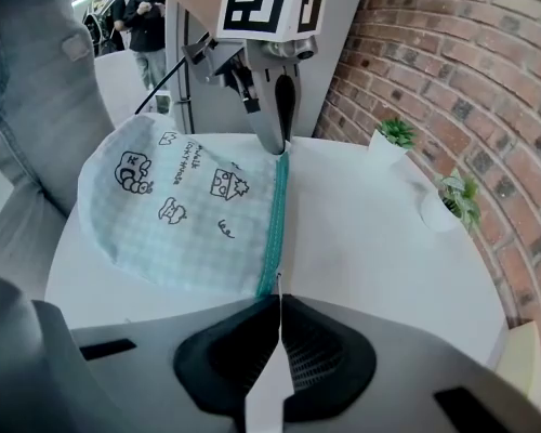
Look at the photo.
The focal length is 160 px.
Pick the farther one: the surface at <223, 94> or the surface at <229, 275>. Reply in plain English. The surface at <223, 94> is the more distant one.
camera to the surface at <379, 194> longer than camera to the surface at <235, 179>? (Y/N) Y
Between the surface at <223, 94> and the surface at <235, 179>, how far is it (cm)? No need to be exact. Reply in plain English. Straight line: 50 cm.
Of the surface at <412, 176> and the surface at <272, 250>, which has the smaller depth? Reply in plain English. Looks like the surface at <272, 250>.
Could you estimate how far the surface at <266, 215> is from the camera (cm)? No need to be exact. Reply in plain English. 13 cm from the camera.
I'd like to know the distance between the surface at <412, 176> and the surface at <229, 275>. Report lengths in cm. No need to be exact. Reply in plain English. I'd say 37 cm.
